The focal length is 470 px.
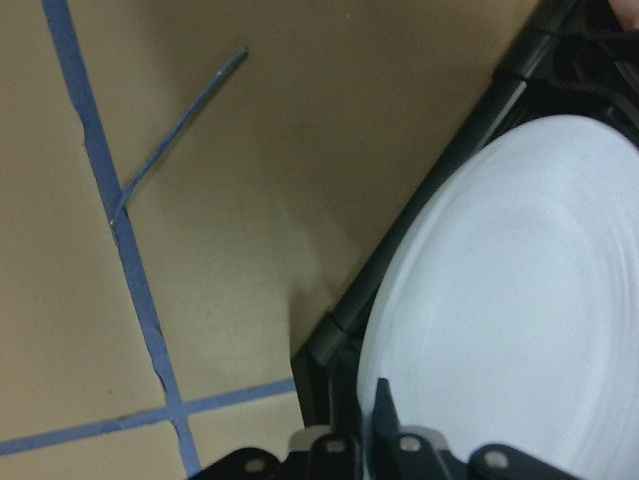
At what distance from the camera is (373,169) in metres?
0.257

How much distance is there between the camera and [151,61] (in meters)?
0.215

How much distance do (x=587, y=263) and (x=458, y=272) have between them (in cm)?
7.5

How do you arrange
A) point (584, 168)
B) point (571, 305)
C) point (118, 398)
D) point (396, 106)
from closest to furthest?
point (584, 168)
point (571, 305)
point (396, 106)
point (118, 398)

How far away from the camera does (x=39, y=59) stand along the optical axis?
20.6 cm

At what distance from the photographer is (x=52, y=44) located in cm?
20.5

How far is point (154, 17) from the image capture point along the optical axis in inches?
8.27

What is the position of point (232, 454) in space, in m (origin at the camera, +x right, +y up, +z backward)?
(-0.022, -0.050, -0.108)

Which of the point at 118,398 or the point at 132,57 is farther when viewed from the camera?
the point at 118,398

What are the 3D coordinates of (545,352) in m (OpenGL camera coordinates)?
(0.100, -0.052, -0.215)

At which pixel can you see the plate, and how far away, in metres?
(518, 321), 0.203 metres

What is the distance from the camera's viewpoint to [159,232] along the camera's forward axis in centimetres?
24.6

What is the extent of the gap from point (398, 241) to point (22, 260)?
0.199 meters

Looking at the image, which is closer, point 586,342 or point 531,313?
point 531,313

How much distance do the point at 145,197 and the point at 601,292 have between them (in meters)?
0.230

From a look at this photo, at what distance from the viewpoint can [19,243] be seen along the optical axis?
23.4cm

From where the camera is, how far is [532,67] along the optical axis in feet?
0.800

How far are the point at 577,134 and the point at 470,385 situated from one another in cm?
11.2
